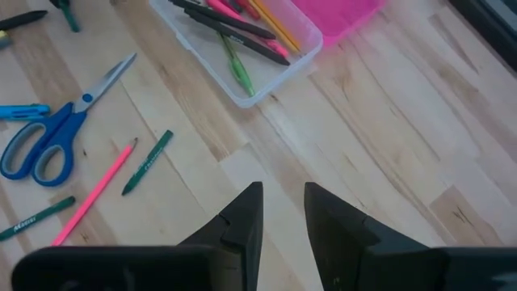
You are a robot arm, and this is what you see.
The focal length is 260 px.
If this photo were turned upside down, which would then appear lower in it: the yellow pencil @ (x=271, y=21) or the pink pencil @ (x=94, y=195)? the yellow pencil
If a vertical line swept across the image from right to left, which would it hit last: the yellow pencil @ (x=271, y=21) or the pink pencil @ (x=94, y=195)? the pink pencil
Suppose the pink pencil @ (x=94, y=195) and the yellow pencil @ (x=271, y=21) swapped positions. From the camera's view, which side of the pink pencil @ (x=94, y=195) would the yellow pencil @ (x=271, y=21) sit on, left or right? left
